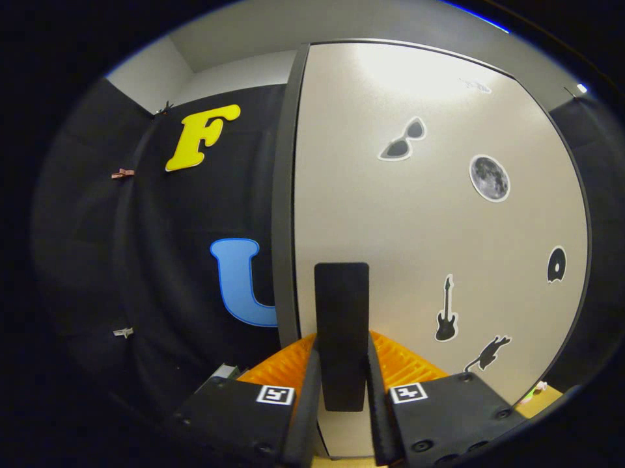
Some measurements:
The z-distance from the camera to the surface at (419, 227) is 0.137 meters.
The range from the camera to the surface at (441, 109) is 0.139 meters.
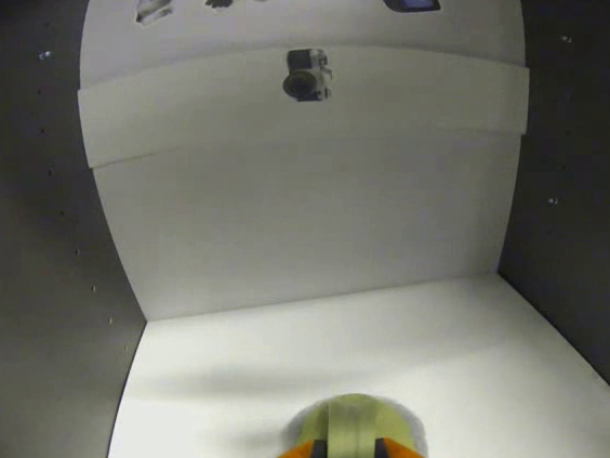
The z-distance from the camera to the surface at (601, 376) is 0.161 meters.
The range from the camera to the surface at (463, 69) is 0.239 meters.
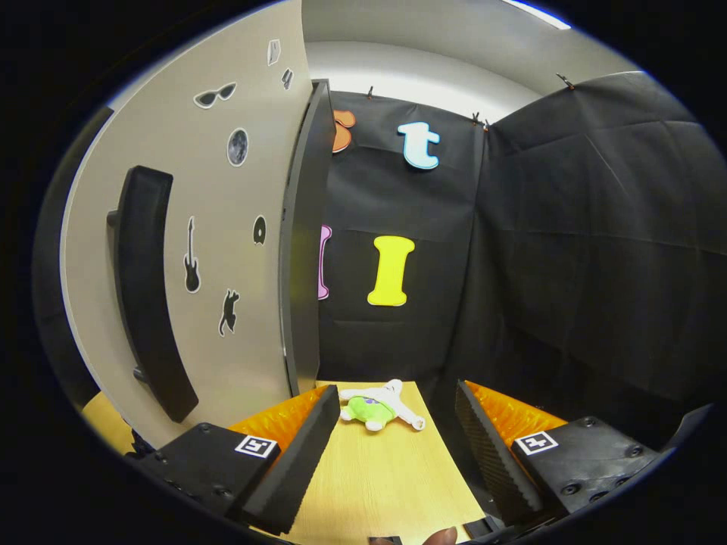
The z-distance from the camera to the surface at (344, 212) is 0.885 meters.
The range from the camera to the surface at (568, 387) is 0.413 meters.
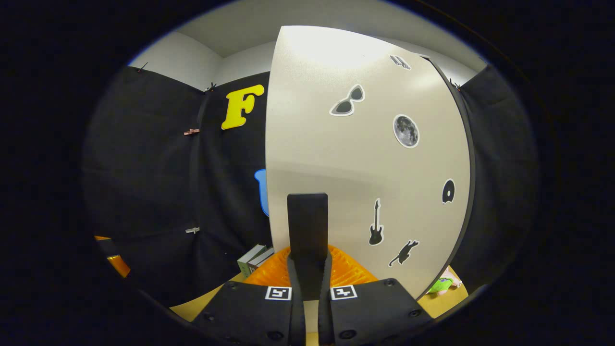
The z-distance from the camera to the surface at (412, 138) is 0.169 meters.
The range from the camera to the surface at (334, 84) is 0.167 meters.
